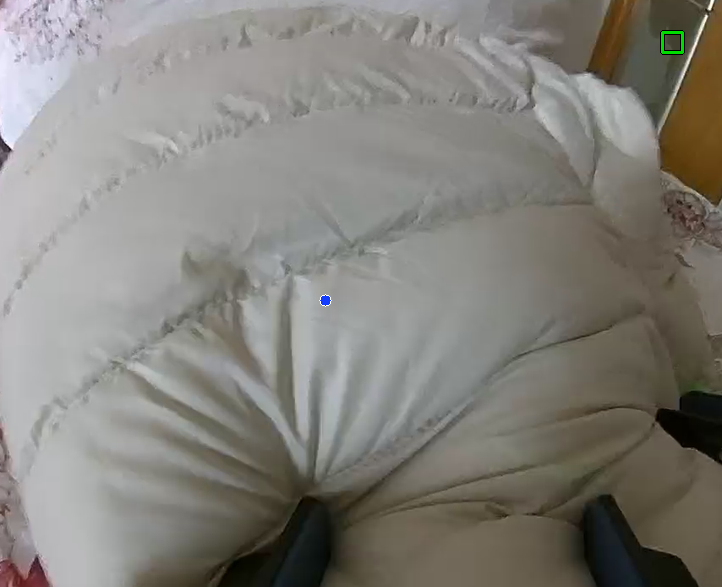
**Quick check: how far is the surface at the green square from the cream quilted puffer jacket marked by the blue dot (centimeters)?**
162.2 centimeters.

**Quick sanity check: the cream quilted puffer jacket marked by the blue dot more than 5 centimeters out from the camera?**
Yes.

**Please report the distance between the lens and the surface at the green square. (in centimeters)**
122.6 centimeters.

